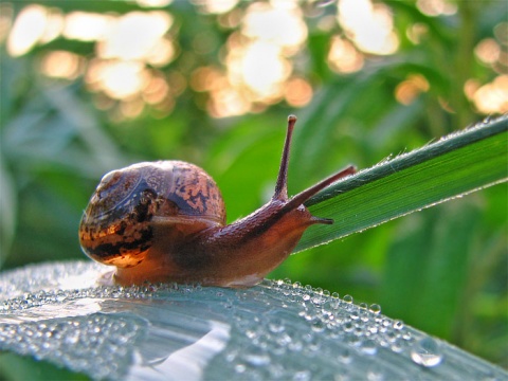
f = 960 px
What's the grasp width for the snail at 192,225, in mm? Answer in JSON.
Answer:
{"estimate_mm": 12}
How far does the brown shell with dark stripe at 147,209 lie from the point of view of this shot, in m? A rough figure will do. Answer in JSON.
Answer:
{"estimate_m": 0.10}
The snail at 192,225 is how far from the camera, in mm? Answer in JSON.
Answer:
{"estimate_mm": 104}
